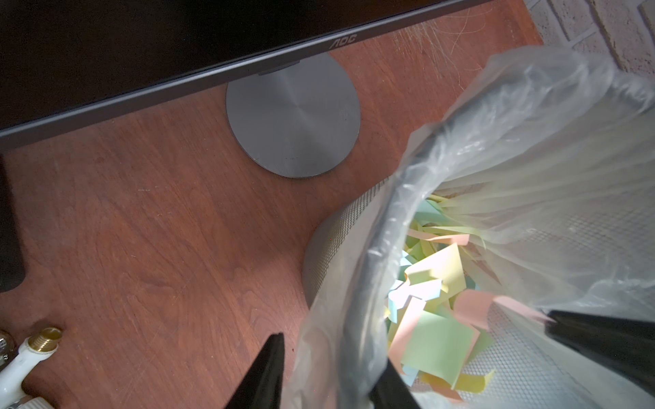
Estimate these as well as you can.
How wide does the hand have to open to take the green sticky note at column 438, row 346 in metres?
0.052m
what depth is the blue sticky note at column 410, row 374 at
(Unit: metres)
0.205m
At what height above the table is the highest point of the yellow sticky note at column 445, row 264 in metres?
0.135m
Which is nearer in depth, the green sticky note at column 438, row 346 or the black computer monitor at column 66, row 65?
The black computer monitor
